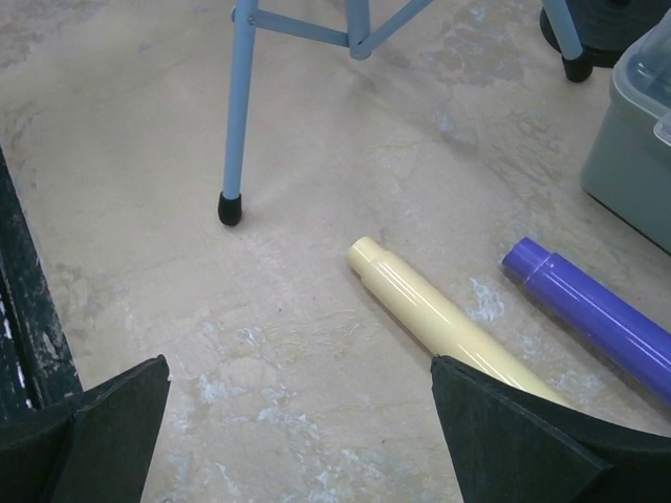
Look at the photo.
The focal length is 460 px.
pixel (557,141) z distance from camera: 37 cm
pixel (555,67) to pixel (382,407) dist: 32 cm
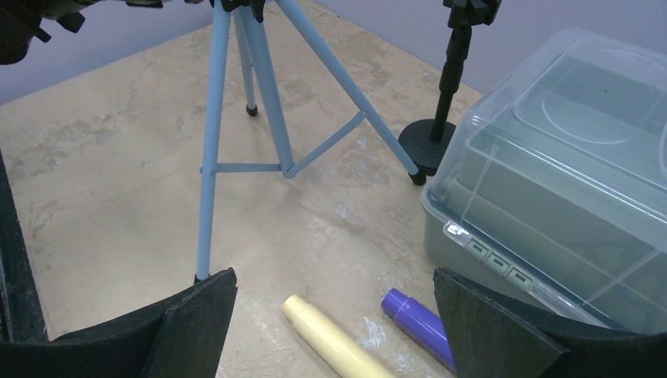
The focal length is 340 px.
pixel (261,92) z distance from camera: 35 cm
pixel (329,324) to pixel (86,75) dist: 72 cm
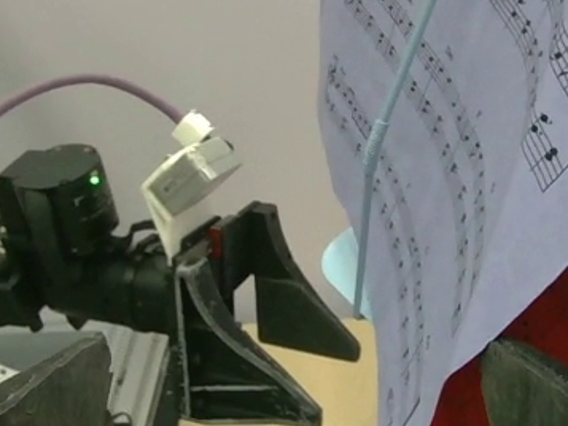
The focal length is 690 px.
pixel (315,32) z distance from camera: 69 cm
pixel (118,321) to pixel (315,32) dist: 37 cm
